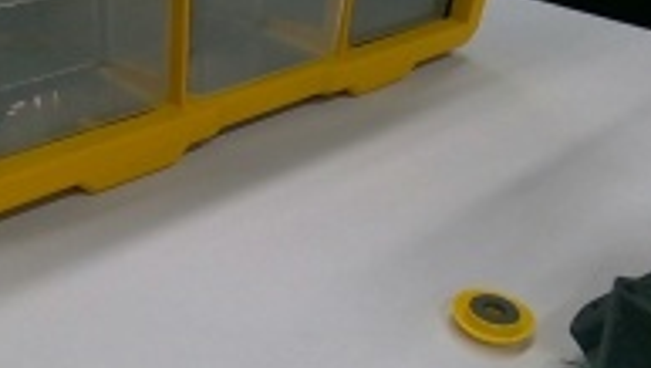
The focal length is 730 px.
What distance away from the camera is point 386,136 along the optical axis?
1.368ft

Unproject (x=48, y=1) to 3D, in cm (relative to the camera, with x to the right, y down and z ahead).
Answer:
(-11.0, -7.3, 28.4)

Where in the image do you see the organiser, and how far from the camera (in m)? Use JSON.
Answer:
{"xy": [133, 11], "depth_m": 0.319}

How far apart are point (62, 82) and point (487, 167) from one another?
216 mm

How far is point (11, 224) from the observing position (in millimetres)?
296

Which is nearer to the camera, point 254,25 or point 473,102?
point 254,25

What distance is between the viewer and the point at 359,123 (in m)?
0.428

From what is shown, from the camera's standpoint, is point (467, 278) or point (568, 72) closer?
point (467, 278)

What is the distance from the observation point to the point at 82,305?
0.845ft

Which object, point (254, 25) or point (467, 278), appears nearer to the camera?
point (467, 278)

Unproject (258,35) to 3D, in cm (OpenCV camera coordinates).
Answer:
(-3.6, -7.6, 39.1)

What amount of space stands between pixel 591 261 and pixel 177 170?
18.8cm

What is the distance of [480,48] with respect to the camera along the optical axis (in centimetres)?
55.8

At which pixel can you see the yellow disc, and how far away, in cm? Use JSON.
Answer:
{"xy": [490, 315], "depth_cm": 28.1}

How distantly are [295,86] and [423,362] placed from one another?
20.0cm

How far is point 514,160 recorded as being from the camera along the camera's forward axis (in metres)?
0.410

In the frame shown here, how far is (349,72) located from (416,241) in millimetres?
149

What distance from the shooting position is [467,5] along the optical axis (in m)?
0.525

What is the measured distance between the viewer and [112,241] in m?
0.296
